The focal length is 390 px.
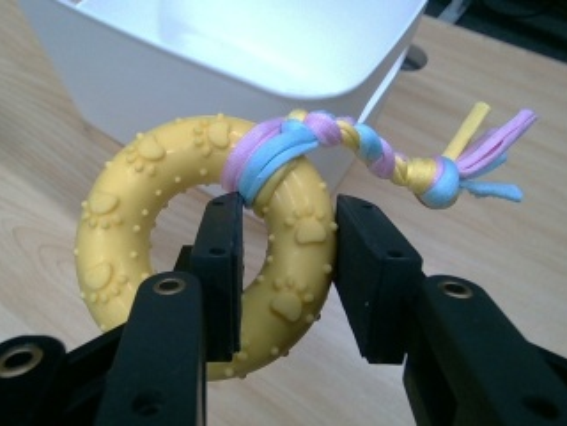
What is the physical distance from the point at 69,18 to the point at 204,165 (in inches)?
6.91

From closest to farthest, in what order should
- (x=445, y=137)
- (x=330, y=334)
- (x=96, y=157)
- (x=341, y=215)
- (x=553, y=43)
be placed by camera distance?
(x=341, y=215) < (x=330, y=334) < (x=96, y=157) < (x=445, y=137) < (x=553, y=43)

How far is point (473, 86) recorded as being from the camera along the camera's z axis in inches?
16.15

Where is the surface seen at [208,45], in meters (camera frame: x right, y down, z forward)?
(-0.080, -0.178, 0.403)

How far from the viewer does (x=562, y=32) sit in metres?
1.56

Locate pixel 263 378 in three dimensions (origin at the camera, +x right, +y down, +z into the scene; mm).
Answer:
(-14, 109, 251)

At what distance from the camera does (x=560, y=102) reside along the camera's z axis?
0.41m

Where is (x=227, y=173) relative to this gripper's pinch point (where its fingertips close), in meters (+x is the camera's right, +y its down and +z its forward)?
(-0.016, -0.019, -0.009)

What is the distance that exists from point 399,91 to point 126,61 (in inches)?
11.04

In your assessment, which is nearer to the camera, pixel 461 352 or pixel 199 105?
pixel 461 352

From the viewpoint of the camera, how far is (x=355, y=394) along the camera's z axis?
25.1 centimetres

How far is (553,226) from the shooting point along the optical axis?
0.33m

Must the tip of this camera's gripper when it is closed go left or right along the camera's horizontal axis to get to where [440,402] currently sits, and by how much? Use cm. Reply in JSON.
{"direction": "right", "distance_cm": 2.6}

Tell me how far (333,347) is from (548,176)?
252mm

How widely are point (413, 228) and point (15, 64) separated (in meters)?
0.43

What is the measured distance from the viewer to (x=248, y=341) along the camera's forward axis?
93mm

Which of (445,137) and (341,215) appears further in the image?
(445,137)

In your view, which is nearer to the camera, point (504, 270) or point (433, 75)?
point (504, 270)

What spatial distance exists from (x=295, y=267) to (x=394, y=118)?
0.32 meters

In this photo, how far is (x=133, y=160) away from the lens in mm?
103

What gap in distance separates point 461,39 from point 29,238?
483 mm

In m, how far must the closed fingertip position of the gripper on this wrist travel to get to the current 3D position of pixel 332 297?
0.18

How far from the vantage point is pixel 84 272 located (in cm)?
9.6

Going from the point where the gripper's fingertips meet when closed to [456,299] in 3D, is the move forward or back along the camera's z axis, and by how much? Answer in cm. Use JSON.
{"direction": "back", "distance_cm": 4.3}

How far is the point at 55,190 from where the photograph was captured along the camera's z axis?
1.024 feet

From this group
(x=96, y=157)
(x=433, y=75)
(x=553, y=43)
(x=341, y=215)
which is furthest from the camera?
(x=553, y=43)

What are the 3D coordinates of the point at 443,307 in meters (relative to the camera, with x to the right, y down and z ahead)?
(0.027, 0.016, 0.067)
